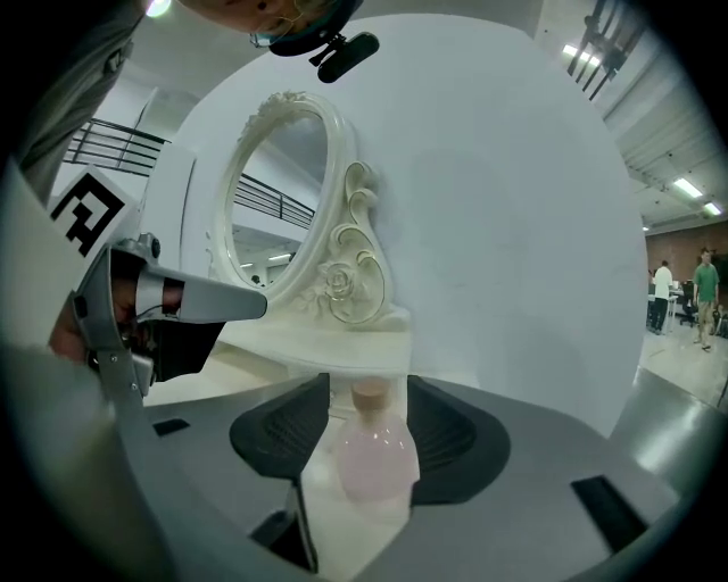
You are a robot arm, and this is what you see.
Along the camera's viewing axis, pixel [304, 370] is 20.9cm out.
The distance from the camera to pixel [443, 265] comes out to 28.8cm.
Along the camera's viewing axis, pixel [449, 362] is 28.7cm out.
Pixel [524, 318] lies at roughly 24.1cm from the camera.
